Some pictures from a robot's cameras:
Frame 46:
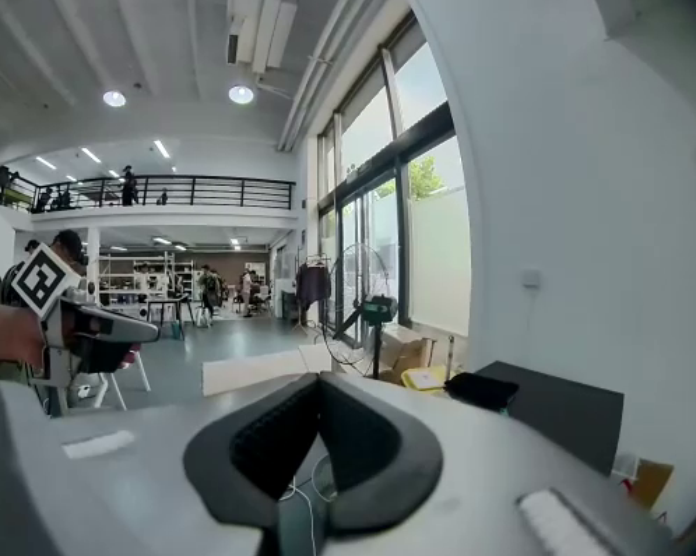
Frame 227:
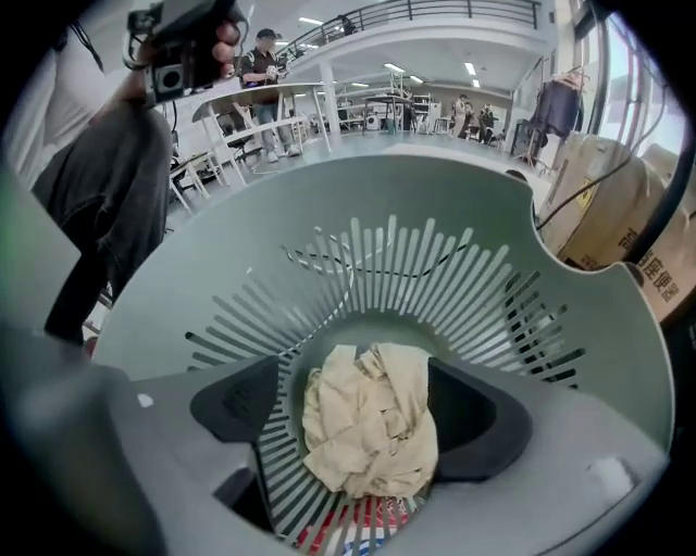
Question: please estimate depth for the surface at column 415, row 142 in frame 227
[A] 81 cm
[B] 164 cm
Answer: B

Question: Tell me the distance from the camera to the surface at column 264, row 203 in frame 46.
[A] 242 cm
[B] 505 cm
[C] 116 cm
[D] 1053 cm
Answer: B

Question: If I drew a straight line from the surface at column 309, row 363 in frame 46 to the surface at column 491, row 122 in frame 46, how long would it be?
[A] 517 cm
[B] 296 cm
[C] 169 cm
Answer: B

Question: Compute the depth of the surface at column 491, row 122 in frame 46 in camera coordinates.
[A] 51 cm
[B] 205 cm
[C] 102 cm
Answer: C

